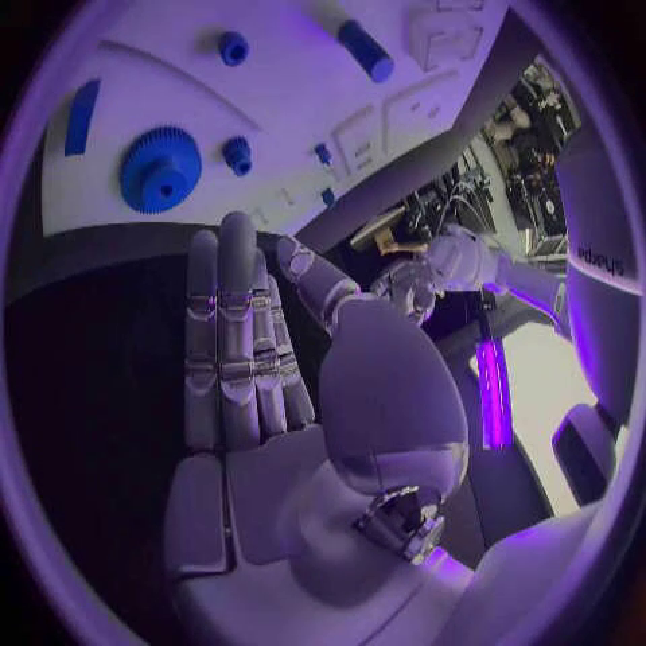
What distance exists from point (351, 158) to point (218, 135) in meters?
0.175

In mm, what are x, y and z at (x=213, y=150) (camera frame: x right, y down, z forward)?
(-81, -107, 103)

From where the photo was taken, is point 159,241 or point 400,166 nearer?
point 159,241

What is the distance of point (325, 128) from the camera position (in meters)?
0.145

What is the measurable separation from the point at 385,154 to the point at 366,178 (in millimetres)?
69

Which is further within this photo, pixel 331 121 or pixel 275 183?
pixel 275 183

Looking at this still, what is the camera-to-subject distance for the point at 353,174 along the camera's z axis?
0.835ft

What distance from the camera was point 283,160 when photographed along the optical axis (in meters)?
0.162

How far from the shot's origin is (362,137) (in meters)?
0.173

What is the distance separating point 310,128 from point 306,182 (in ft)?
0.287

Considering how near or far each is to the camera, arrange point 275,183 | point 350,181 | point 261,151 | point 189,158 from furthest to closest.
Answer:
point 350,181
point 275,183
point 261,151
point 189,158

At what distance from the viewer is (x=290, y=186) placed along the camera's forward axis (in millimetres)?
213

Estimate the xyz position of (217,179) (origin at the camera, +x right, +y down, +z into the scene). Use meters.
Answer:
(-0.092, -0.105, 0.132)

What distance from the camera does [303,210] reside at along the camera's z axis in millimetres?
300

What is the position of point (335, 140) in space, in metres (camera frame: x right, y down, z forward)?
(0.020, -0.166, 0.167)

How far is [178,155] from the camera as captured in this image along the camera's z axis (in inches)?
2.92

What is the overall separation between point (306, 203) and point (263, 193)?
10.6cm

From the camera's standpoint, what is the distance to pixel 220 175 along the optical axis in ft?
0.427

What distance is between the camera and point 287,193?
223 mm

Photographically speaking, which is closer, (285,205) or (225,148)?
(225,148)

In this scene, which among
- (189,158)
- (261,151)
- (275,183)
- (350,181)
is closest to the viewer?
(189,158)

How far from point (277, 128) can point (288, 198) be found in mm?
120

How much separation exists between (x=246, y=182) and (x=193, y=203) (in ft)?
0.191
